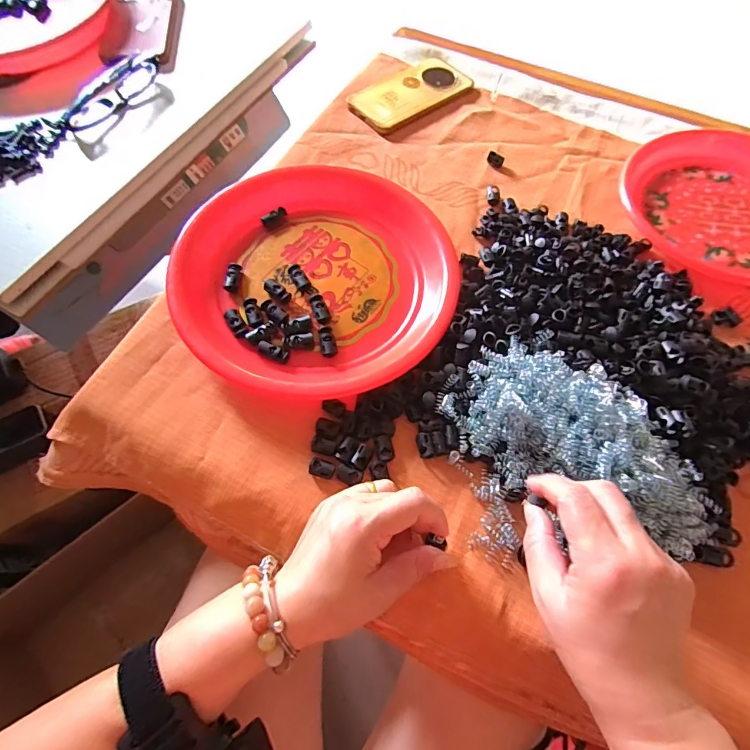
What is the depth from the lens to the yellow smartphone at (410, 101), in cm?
52.4
